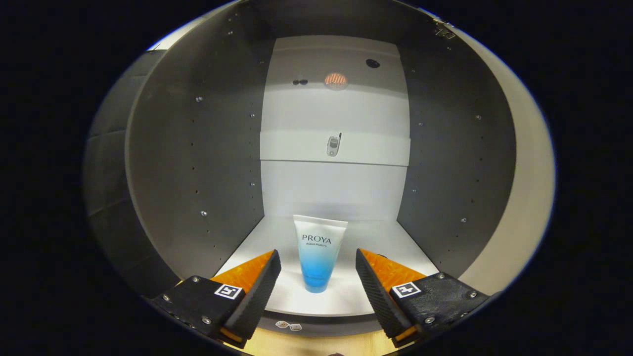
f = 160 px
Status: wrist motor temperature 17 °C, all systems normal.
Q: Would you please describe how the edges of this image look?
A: The corners and edges are black around a rounded, fisheye-style view.
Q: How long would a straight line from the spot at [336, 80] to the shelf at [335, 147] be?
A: 192 mm.
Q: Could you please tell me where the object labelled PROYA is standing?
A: It is standing on the white bottom surface of the cabinet.
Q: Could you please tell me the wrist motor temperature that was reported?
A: 17 °C
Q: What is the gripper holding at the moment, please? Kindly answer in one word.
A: Nothing
